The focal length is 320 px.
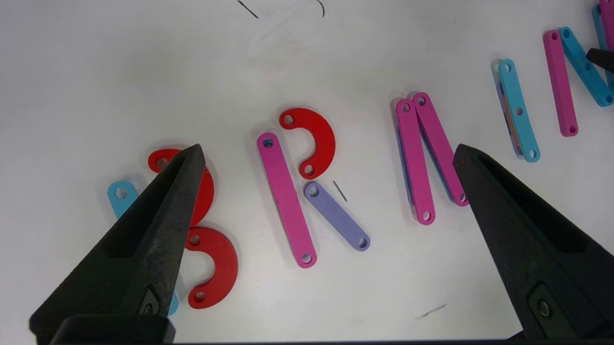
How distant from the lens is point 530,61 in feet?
1.231

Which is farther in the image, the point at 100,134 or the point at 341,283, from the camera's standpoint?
the point at 341,283

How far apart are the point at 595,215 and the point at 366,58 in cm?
35.2

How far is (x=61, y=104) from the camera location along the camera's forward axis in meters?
0.260

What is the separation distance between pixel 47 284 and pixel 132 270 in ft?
0.862

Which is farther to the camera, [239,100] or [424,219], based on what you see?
[424,219]

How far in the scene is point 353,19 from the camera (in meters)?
0.320

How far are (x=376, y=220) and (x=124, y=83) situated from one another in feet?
0.868

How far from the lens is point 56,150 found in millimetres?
260

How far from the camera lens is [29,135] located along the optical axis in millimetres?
255

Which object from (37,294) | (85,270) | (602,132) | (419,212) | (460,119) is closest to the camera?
(85,270)

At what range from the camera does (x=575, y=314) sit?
0.230 feet

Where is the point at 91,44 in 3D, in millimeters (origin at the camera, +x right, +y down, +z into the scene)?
(-180, -107, 265)

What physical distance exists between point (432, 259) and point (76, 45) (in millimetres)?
389

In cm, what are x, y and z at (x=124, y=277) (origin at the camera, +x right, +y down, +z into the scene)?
(-4.0, 2.3, 7.1)

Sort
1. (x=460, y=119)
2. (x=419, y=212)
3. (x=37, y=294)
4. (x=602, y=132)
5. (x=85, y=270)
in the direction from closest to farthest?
(x=85, y=270), (x=37, y=294), (x=419, y=212), (x=460, y=119), (x=602, y=132)

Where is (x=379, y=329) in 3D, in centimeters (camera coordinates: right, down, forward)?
(7.4, 16.1, 33.2)

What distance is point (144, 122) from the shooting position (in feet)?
0.902

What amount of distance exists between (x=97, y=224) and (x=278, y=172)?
0.157 meters

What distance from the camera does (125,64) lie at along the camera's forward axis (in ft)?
0.889

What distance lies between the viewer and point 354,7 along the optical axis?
32.0 centimetres

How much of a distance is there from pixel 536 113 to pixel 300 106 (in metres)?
0.287

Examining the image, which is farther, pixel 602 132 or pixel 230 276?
pixel 602 132
